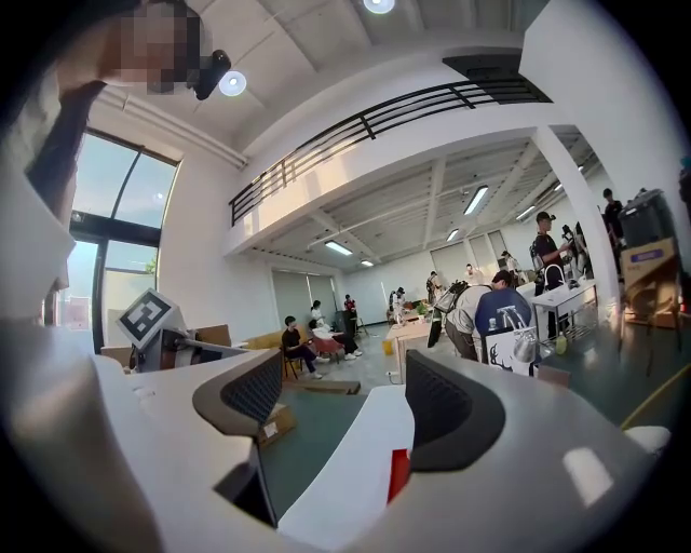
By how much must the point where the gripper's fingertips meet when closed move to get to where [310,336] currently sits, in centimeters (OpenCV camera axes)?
(-87.5, 169.2, 412.4)

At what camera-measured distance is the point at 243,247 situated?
2.73 meters

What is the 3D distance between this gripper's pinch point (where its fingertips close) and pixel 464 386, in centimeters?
8.2

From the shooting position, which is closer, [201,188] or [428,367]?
[428,367]

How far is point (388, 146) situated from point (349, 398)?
293.1 centimetres

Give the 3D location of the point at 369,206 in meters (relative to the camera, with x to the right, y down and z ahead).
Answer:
(0.484, -1.179, 2.804)

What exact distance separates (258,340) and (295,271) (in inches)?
88.13

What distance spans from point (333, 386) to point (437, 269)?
4314mm

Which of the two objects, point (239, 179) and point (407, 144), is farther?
point (239, 179)

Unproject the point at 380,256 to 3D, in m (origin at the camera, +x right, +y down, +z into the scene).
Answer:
(1.225, -0.514, 5.211)

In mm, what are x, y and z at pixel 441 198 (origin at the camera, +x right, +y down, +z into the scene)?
(1944, -1469, 2794)

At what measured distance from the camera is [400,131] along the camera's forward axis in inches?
59.02

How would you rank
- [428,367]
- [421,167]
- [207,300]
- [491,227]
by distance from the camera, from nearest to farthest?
[428,367] < [421,167] < [207,300] < [491,227]

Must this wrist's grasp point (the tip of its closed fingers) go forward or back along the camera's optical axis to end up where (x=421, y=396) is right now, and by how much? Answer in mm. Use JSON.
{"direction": "back", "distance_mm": 41}

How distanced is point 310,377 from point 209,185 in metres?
4.38

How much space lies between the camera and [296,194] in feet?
6.78

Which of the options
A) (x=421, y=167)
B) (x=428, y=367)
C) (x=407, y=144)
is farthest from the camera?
(x=421, y=167)

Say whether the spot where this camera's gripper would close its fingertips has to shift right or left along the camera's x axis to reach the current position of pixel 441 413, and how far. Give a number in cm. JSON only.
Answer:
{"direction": "right", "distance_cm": 4.9}

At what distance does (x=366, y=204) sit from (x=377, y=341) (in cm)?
345.6

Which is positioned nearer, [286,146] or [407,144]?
[407,144]

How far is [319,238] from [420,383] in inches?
145.62

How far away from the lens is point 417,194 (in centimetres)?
261.6

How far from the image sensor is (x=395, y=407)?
0.44 meters

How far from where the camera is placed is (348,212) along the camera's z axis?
2843mm

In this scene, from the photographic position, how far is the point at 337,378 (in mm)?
2533

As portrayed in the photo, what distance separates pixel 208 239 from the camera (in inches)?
99.28

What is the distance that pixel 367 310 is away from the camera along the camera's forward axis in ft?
17.51
